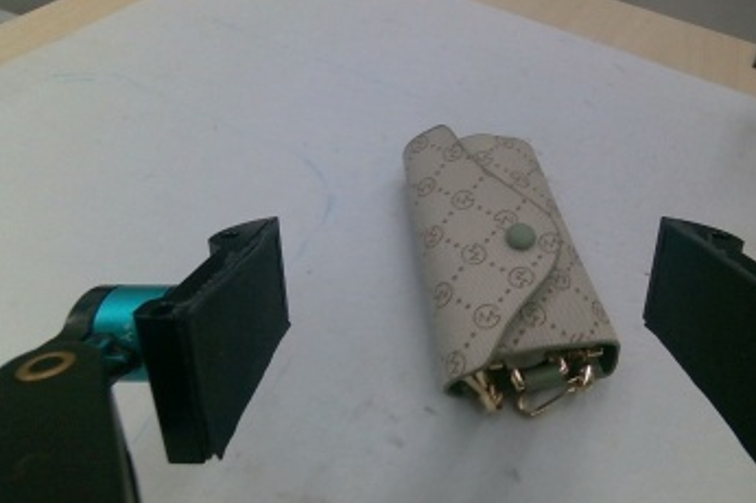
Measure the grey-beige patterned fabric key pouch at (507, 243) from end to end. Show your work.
Real size ≈ 11.5 cm
Edge pixels: (486, 135), (540, 412)
Size in the image = √((540 - 486)² + (412 - 135)²) = 282 px
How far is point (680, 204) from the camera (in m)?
0.230
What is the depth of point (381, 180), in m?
0.221
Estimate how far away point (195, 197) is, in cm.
20.4
